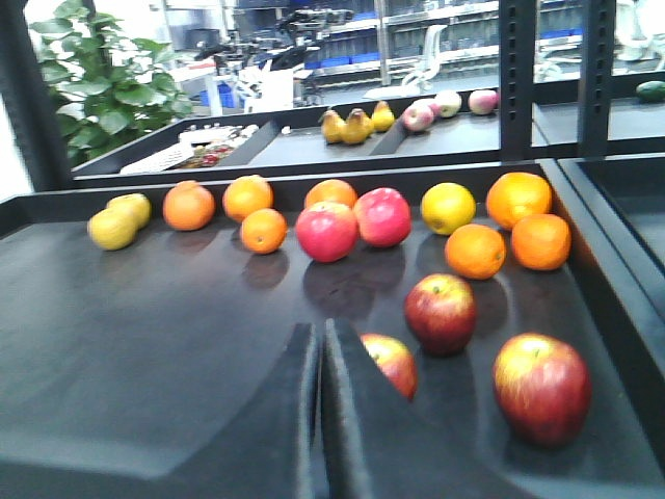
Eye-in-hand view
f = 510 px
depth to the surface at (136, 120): 273 cm
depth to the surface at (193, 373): 58 cm
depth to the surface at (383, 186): 99 cm
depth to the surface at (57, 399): 57 cm
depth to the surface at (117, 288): 82 cm
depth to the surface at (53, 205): 118 cm
